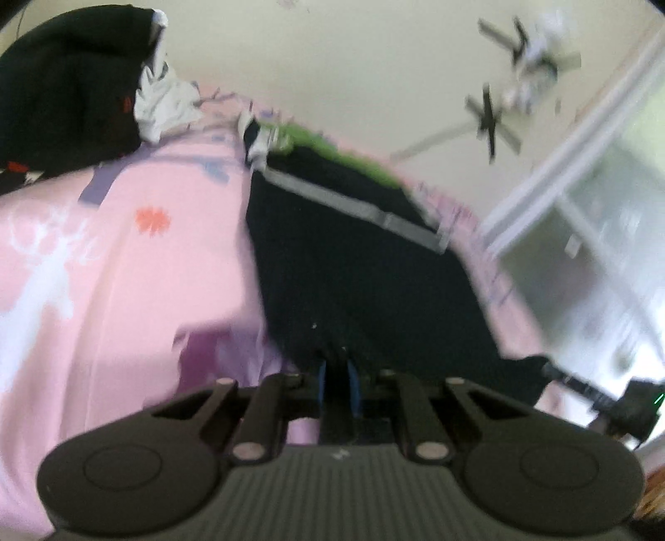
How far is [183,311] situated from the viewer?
0.22 metres

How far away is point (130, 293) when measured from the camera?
0.660 ft

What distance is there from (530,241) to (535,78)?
442 mm

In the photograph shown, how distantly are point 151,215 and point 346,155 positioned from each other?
44.5 centimetres

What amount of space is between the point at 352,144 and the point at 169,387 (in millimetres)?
589

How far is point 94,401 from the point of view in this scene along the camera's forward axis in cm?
14.4

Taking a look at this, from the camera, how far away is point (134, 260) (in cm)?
21.8

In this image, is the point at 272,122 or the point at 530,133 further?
the point at 530,133

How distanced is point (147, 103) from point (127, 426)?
0.36 meters

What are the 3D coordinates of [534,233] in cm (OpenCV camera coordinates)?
(54.4, -17.2, 72.5)

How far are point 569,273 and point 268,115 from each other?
804mm

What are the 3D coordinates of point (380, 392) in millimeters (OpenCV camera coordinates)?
(15, 32, 101)

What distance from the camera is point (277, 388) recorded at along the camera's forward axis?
0.09 meters

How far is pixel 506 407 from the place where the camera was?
0.252 ft

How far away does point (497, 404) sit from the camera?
3.15 inches

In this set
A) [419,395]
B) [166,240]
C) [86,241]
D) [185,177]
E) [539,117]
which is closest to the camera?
[419,395]

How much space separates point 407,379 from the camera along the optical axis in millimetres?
98

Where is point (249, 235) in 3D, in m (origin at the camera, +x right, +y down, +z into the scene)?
(-0.084, -0.060, 0.298)

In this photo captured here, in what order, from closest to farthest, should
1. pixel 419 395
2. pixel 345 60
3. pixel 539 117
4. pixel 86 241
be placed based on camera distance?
pixel 419 395 → pixel 86 241 → pixel 345 60 → pixel 539 117

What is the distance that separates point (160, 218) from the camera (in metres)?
0.26

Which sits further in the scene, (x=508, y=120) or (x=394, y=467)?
(x=508, y=120)

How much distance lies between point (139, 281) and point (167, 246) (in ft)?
0.15
